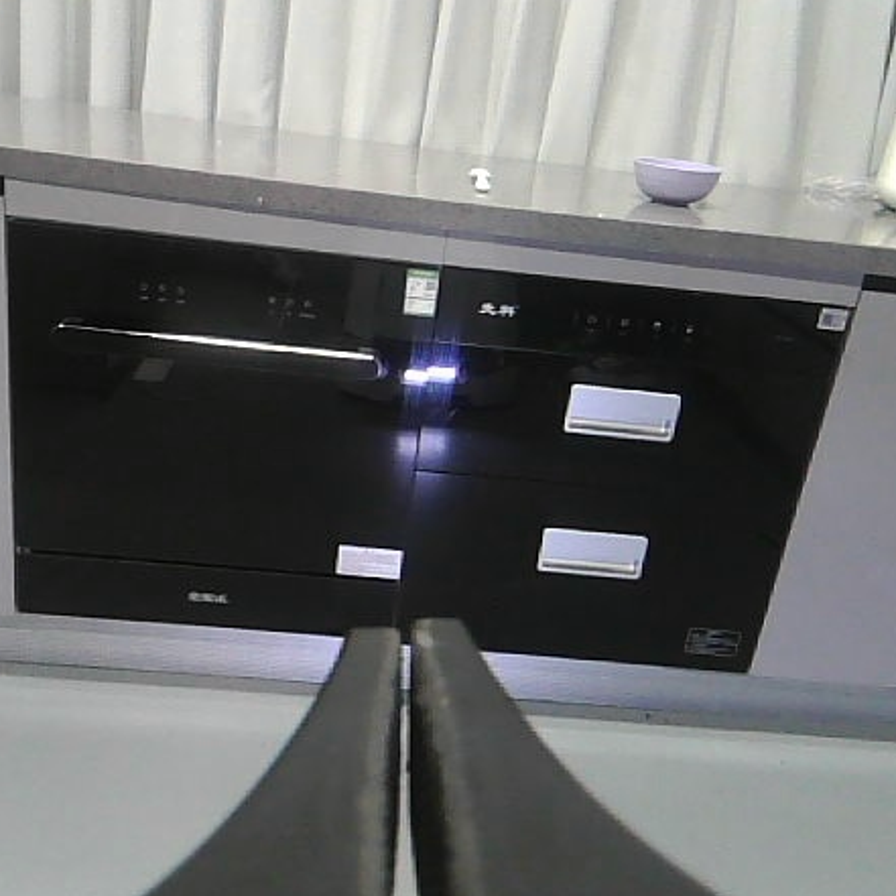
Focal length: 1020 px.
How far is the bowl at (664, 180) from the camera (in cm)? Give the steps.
Physical size ≈ 11.0 cm
Edges: (637, 178), (714, 185)
Apparent size = √((714 − 637)² + (185 − 178)²) = 77 px
Depth = focal length × physical size / apparent size = 1020 × 11.0 / 77 = 145.7 cm
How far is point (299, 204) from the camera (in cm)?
134.5
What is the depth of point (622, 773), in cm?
155.8
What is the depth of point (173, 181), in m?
1.331
